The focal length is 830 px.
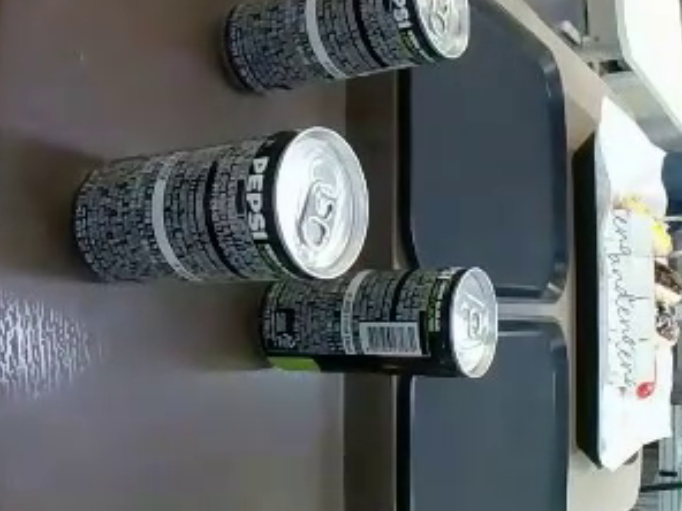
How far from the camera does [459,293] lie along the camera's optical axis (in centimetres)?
36.7

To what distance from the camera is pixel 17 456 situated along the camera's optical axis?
304 millimetres

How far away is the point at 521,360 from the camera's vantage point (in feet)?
2.449

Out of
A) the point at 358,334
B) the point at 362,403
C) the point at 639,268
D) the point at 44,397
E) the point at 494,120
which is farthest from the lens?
the point at 639,268

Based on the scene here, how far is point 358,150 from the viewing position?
509mm

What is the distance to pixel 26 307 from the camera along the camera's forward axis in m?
0.313

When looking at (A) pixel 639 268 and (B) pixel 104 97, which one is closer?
(B) pixel 104 97

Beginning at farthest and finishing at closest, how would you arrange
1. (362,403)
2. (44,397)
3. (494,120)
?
(494,120)
(362,403)
(44,397)

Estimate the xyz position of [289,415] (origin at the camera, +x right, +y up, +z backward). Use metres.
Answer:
(-0.029, -0.088, -0.452)

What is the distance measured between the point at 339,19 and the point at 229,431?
0.677 ft

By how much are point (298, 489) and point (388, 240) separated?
160mm

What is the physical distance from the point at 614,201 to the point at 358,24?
0.591 m

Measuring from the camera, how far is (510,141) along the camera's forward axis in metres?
0.733

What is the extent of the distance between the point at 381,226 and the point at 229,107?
134 millimetres

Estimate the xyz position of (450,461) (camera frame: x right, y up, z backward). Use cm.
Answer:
(8.2, -15.7, -61.5)

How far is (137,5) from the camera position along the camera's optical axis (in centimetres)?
36.5

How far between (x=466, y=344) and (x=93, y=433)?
0.170m

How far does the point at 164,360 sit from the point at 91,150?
0.330 feet

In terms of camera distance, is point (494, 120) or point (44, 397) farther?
point (494, 120)

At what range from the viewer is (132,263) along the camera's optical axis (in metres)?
0.318

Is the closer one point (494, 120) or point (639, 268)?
point (494, 120)

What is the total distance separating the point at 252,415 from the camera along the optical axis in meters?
0.425

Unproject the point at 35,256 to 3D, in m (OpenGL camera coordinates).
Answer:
(-0.122, 0.002, -0.318)
